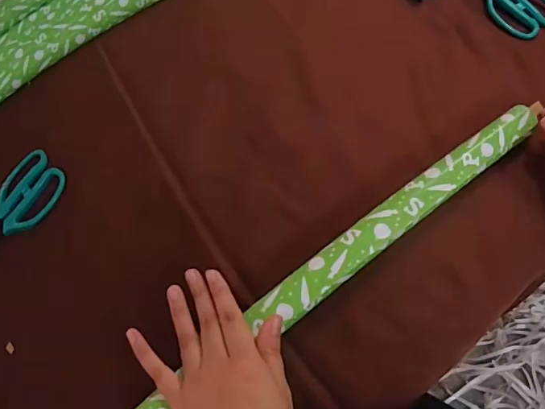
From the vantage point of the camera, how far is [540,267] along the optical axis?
0.372m

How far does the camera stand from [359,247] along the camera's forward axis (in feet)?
1.191

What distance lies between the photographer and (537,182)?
39.9 centimetres

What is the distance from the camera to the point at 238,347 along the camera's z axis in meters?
0.329

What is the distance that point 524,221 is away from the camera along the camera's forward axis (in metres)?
0.382

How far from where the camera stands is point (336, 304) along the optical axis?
0.365 meters

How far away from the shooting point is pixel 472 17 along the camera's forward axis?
509mm

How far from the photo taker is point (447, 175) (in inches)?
15.03

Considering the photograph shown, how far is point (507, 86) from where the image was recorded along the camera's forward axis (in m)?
0.465
